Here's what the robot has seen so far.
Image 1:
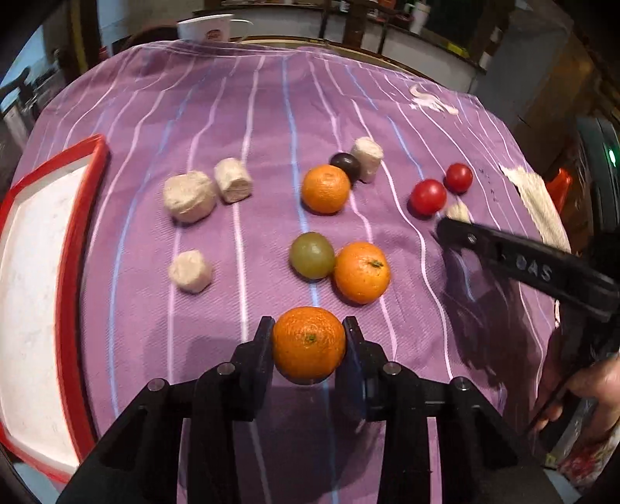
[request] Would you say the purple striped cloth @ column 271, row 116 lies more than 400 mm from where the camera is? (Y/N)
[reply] N
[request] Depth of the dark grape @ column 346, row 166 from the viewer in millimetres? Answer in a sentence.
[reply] It's about 168 mm away.
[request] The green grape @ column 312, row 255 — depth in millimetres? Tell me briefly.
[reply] About 132 mm.
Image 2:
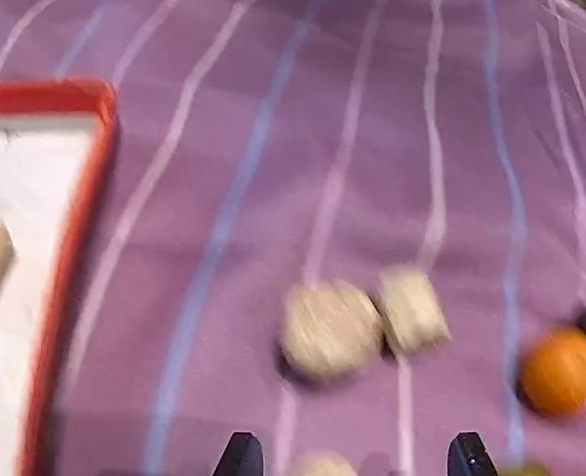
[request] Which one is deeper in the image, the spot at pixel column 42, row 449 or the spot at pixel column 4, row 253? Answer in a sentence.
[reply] I'd go with the spot at pixel column 4, row 253.
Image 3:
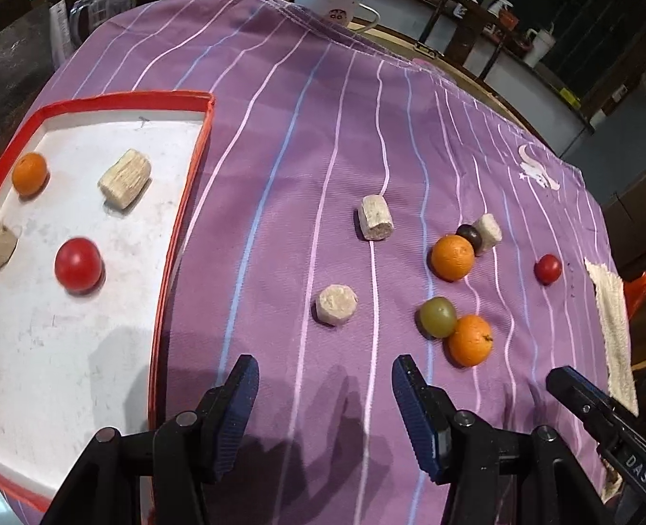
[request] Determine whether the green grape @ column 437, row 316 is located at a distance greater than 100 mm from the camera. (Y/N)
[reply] Y
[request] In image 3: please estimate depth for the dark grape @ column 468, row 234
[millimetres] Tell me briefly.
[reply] Around 218 mm.
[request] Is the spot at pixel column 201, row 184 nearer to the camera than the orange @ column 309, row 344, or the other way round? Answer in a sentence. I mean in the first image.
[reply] That's the orange @ column 309, row 344.
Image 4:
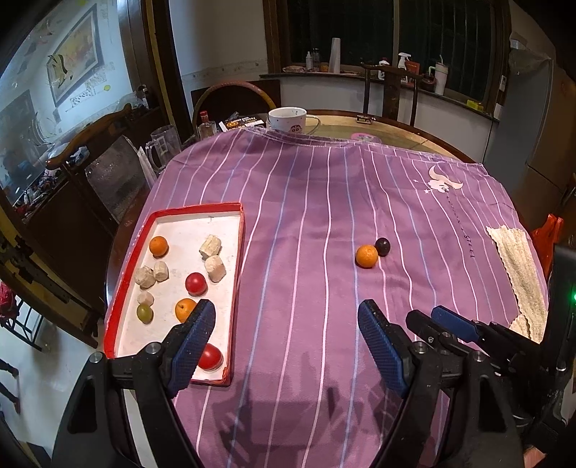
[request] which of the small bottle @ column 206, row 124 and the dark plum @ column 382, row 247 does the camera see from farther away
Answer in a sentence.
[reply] I'd go with the small bottle.
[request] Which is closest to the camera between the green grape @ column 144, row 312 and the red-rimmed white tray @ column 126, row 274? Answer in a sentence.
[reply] That would be the green grape.
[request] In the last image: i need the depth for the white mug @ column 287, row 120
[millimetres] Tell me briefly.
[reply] Roughly 504 mm.
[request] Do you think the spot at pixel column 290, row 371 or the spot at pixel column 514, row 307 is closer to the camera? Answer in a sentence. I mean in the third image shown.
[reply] That's the spot at pixel column 290, row 371.
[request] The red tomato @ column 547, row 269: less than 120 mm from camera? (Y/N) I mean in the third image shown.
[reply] N
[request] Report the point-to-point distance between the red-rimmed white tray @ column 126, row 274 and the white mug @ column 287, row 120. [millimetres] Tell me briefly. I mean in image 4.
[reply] ~500 mm
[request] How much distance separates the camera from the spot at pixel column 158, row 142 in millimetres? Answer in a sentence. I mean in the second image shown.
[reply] The spot at pixel column 158, row 142 sits about 231 mm away.
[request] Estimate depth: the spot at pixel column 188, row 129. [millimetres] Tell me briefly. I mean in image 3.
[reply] Roughly 214 mm.
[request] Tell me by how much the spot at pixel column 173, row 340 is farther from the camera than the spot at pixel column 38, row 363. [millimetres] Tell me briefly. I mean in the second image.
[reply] Looks like 35 mm.
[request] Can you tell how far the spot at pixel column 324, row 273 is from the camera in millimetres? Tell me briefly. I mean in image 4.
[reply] Roughly 322 mm.
